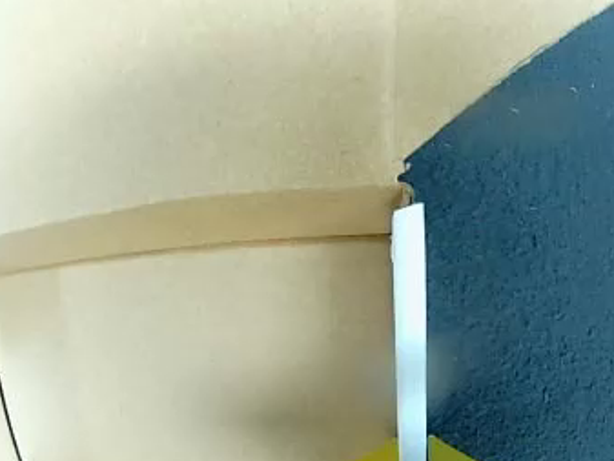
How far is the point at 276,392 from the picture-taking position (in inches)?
3.99

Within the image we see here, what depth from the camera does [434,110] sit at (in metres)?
0.10

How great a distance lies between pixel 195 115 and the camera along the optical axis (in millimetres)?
116

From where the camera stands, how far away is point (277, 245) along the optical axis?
0.10 m

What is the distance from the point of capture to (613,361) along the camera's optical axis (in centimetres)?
8.2

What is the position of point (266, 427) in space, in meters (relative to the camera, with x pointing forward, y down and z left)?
(0.103, 0.056, 0.015)

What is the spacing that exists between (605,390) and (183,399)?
0.13 m

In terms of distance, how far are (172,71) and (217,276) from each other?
2.87 inches

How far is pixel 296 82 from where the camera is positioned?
11.0 centimetres

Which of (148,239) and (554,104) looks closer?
(554,104)

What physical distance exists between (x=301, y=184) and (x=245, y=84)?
0.04 metres

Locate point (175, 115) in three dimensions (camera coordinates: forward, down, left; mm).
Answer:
(118, -38, 44)

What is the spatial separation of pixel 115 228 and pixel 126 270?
0.01 meters

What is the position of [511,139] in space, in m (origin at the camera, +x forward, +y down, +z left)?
(0.097, -0.028, -0.056)

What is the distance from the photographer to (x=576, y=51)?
95 millimetres

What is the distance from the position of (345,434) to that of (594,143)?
0.12 m

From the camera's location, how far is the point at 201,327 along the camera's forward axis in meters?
0.11

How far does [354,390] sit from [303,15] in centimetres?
11.6

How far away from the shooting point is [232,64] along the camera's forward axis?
0.12m

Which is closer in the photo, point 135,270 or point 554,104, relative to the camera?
point 554,104
